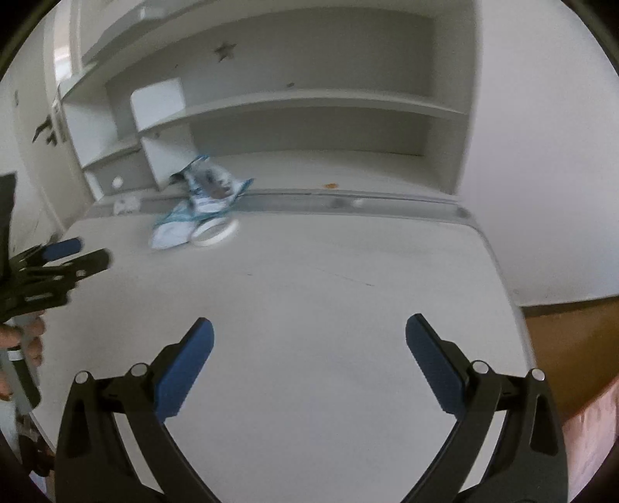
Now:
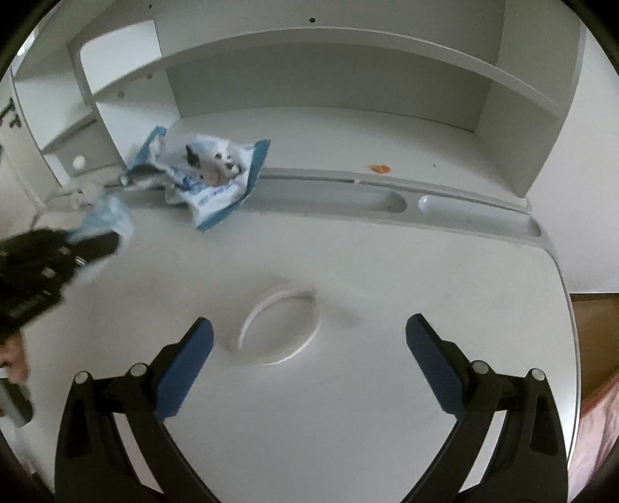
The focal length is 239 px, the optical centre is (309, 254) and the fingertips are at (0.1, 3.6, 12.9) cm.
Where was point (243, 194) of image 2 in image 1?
[231, 203]
